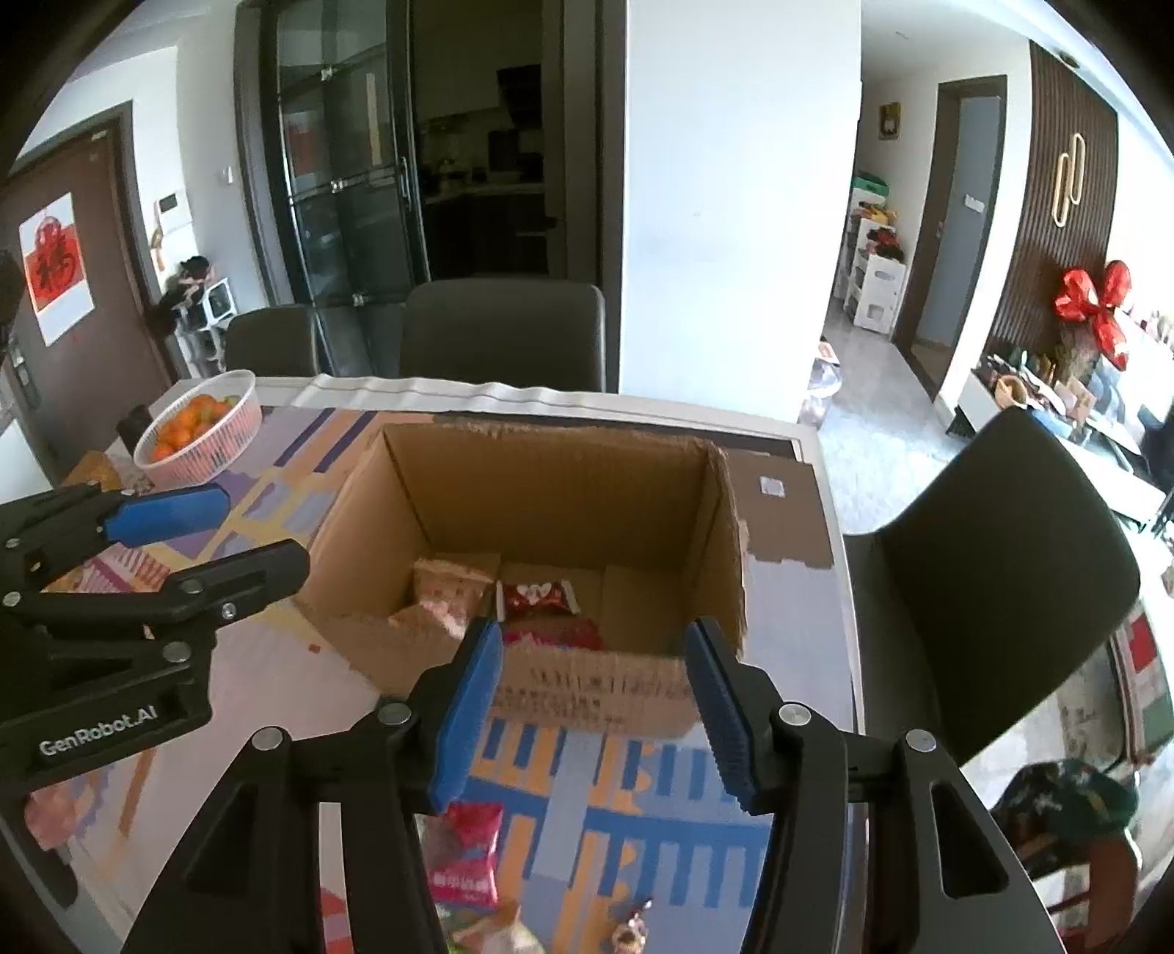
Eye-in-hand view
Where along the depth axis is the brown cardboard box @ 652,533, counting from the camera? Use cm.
34.0 centimetres
